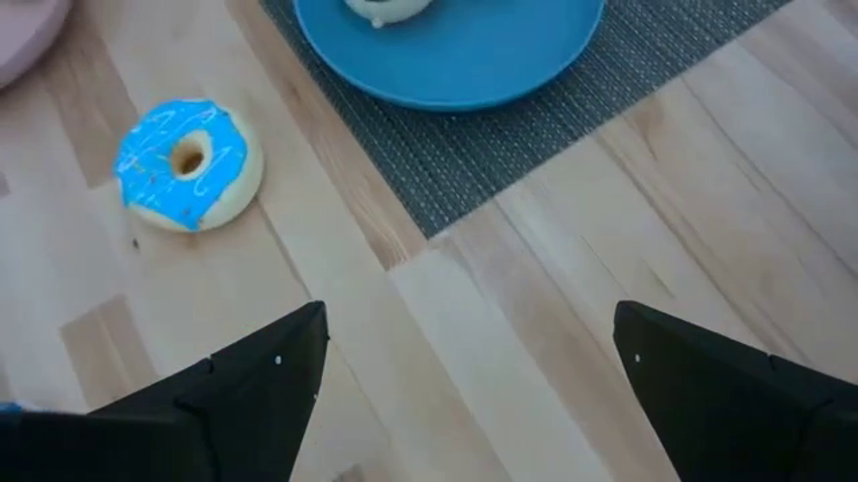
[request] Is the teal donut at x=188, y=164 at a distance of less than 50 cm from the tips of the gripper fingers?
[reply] Yep
